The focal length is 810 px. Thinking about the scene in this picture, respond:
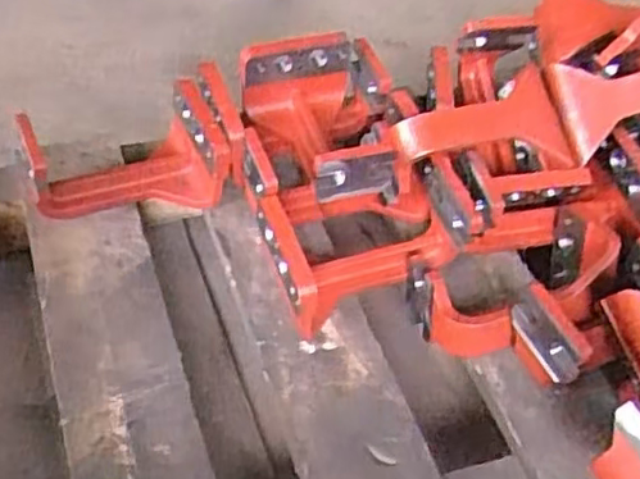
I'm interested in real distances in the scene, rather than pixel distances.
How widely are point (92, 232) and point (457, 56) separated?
377 mm

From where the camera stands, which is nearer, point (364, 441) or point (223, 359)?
point (364, 441)

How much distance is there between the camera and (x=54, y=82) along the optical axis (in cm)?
103.6

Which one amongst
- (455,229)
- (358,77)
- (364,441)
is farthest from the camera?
(358,77)

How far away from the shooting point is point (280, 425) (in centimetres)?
63.1

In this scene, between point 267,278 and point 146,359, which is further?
point 267,278

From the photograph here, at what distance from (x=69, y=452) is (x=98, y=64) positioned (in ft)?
2.143

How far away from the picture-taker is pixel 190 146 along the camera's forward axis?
0.746m

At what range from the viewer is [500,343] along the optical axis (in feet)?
2.183

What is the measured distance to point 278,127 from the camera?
0.782 metres

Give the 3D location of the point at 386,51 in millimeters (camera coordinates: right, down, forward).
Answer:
(90, -255, 1101)

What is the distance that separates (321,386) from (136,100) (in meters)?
0.532

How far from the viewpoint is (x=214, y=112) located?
75.6 cm

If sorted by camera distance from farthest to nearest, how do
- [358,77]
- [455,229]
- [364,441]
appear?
[358,77]
[455,229]
[364,441]

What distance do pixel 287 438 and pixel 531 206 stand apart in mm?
311

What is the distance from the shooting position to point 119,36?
1129 millimetres

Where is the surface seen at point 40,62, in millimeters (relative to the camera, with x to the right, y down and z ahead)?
(-383, -243, 1091)

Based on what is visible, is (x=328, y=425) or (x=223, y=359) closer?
(x=328, y=425)

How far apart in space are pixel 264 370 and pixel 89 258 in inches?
7.32

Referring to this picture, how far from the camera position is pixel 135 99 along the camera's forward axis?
1022 mm

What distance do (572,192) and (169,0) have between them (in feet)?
2.226

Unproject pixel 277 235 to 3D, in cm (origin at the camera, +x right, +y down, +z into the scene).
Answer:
(-3.3, -0.4, 63.8)

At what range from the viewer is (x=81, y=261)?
2.279 feet
